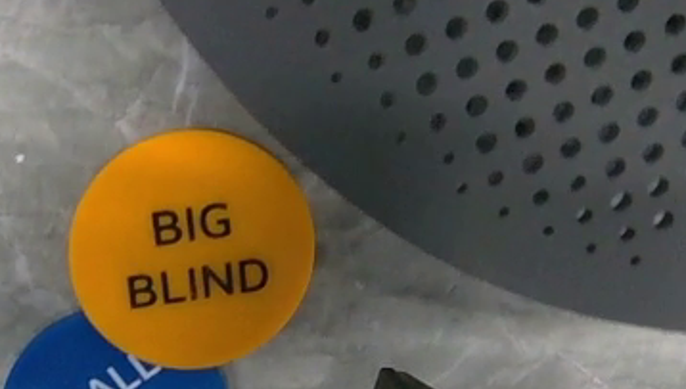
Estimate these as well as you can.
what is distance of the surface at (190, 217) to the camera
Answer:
6.3 inches.
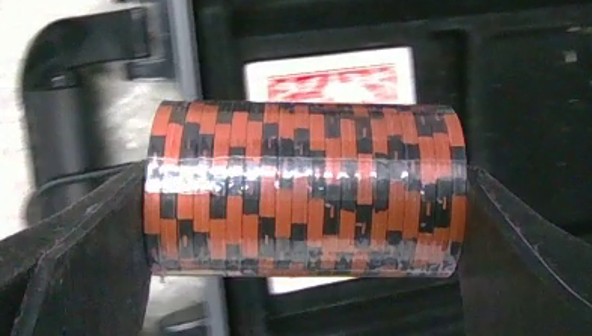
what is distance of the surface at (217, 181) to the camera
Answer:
5.3 inches.
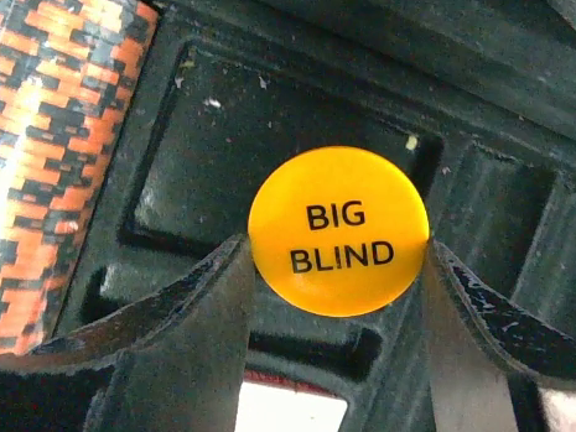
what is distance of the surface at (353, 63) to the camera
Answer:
6.2 inches.
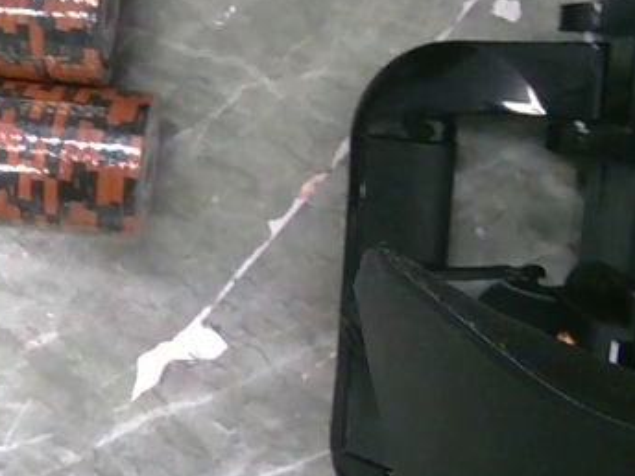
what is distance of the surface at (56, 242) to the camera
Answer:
9.0 inches.
